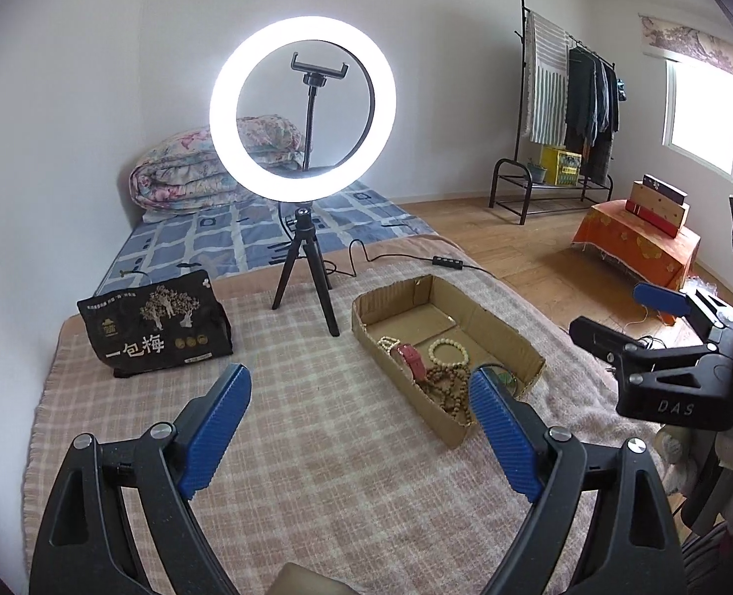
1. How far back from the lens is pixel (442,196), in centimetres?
208.8 cm.
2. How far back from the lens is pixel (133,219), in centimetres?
97.0 cm.
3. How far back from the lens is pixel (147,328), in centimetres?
37.3 cm.
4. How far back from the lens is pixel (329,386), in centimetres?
40.8 cm.
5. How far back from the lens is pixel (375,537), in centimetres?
24.1 cm.
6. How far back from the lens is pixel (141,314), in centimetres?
36.1 cm.
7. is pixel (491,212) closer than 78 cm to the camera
No.
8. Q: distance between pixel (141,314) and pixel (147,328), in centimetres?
2.4 cm.
